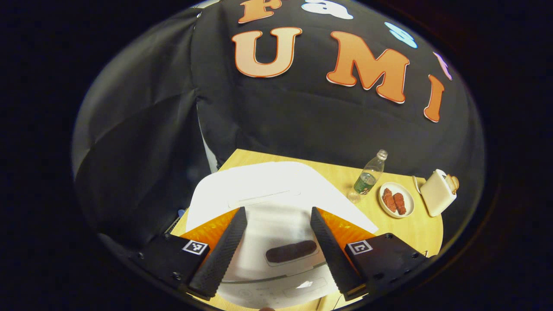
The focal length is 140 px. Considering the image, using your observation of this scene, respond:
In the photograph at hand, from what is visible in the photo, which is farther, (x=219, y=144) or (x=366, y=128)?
(x=219, y=144)

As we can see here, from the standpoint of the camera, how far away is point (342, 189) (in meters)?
0.49

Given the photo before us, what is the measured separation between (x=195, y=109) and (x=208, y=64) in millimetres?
318

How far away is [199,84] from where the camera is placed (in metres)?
0.58

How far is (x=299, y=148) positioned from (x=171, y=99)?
2.317ft

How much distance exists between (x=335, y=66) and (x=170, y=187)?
1004 mm

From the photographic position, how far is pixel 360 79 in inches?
14.46

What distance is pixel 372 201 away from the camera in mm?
421

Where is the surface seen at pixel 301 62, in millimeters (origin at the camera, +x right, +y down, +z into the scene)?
(92, -407, 405)

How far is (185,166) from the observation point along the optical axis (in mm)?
693

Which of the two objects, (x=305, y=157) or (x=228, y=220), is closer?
(x=228, y=220)

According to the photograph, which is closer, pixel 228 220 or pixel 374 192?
pixel 228 220

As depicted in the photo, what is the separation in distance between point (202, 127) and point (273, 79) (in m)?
0.55

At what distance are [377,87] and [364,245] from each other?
0.57 metres

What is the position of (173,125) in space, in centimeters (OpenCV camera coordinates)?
(-52.9, -18.1, 54.7)

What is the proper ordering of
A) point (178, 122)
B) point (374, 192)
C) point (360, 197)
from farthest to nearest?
1. point (178, 122)
2. point (374, 192)
3. point (360, 197)

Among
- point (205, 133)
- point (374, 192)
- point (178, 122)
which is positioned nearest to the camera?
point (374, 192)

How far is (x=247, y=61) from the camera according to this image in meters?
0.46

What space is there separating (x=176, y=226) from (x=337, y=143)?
27.97 inches

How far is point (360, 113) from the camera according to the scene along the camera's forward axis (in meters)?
0.45

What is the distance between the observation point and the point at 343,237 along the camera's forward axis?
0.08 meters

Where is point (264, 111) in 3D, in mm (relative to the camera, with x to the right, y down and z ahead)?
(-57, -230, 585)

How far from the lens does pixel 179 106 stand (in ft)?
1.80
